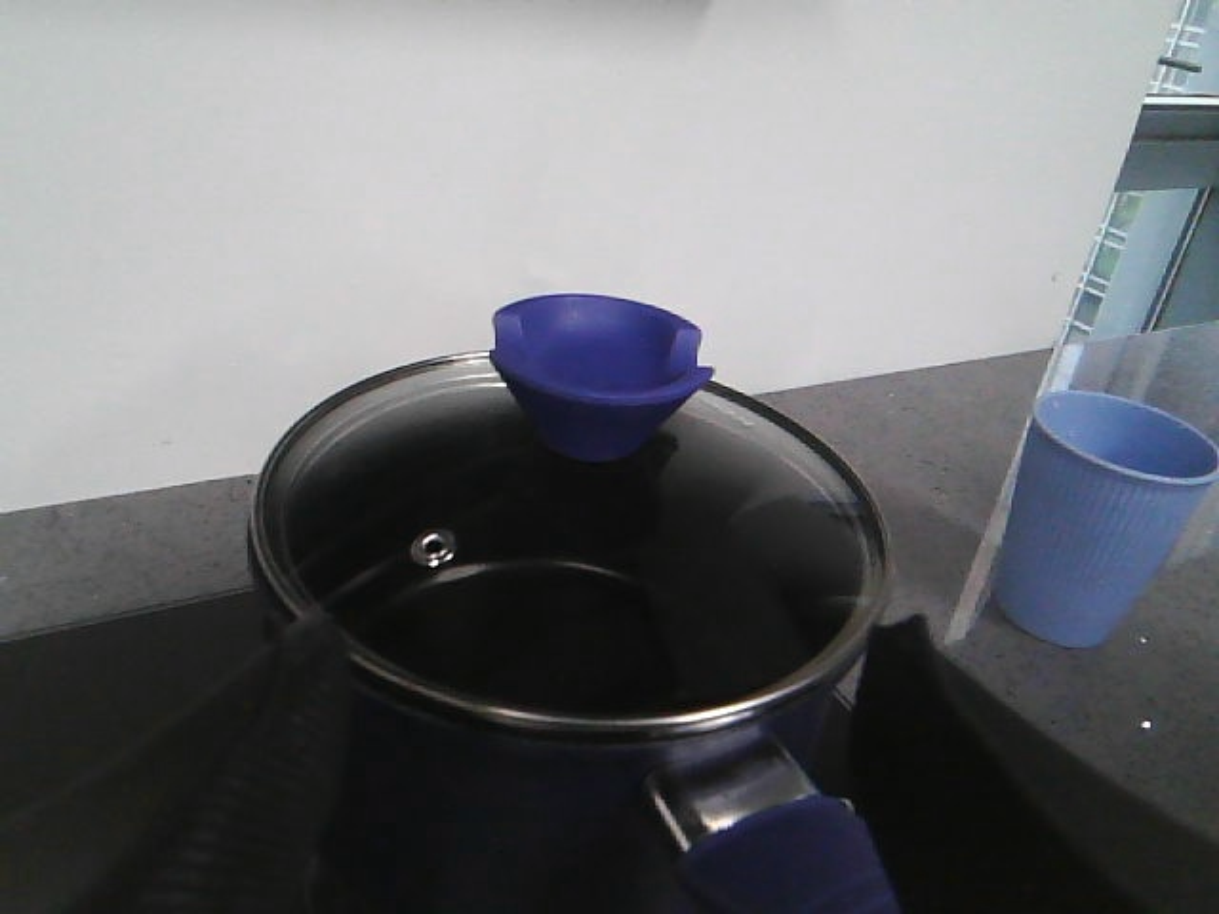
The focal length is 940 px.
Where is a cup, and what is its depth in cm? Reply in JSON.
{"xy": [1115, 475], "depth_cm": 39.1}
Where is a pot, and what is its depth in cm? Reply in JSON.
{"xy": [522, 737], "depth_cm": 18.6}
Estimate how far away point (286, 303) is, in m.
0.460
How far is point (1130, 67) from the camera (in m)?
0.652
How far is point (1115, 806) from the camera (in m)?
0.076
